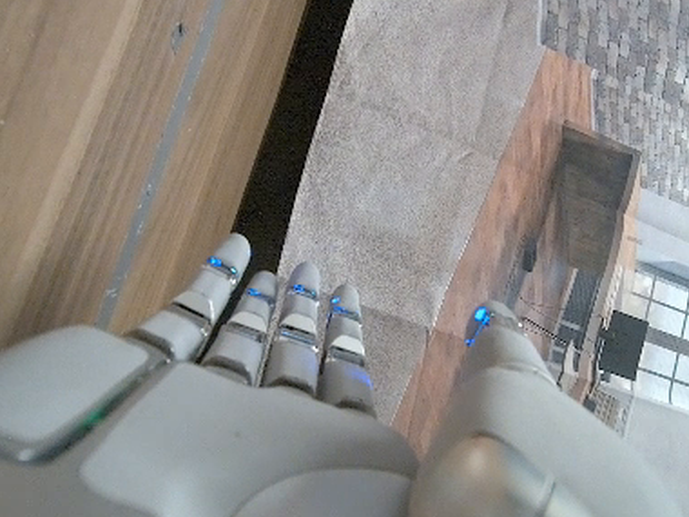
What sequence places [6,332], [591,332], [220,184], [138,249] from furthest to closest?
[591,332], [220,184], [138,249], [6,332]

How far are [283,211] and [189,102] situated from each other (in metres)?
0.220

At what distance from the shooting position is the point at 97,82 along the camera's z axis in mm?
187

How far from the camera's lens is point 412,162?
0.509 meters

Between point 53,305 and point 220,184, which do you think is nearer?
point 53,305

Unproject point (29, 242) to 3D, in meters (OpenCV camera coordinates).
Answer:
(-0.128, -0.005, 0.172)

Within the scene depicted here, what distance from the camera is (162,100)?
24.9 cm

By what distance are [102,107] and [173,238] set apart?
0.140 m

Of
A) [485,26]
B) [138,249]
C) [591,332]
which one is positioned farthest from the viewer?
[485,26]

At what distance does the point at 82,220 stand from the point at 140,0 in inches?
3.91

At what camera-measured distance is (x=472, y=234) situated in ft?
1.655

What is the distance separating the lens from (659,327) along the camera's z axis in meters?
0.517

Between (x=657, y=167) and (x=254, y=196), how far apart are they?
0.553 meters

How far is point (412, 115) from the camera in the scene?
20.42 inches

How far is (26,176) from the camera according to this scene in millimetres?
162

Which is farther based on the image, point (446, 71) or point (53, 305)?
point (446, 71)

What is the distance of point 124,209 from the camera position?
9.39 inches

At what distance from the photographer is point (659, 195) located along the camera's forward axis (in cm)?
54.6

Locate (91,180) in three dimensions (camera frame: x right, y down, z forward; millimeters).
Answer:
(-120, -33, 202)

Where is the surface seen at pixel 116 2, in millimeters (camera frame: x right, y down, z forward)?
(-97, -100, 186)

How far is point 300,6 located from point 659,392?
65.3 centimetres

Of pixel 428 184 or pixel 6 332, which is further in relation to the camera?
pixel 428 184

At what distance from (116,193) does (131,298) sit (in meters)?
0.083
